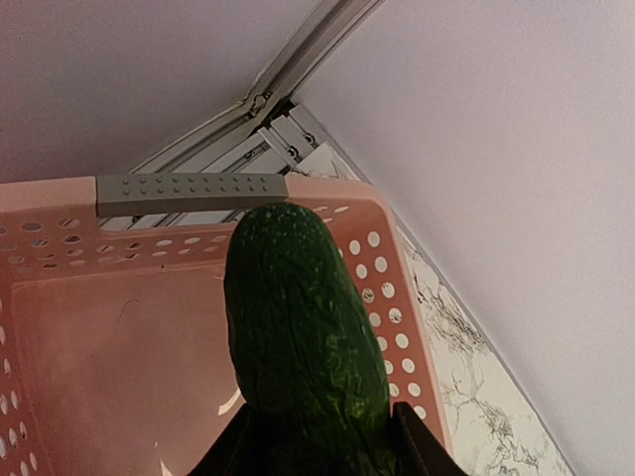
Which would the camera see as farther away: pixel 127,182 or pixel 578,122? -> pixel 578,122
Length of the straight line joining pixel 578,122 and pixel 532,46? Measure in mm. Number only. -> 70
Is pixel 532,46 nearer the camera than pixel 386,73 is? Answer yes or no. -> Yes
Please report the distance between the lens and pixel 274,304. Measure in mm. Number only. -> 79
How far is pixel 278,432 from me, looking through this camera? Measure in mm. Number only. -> 70
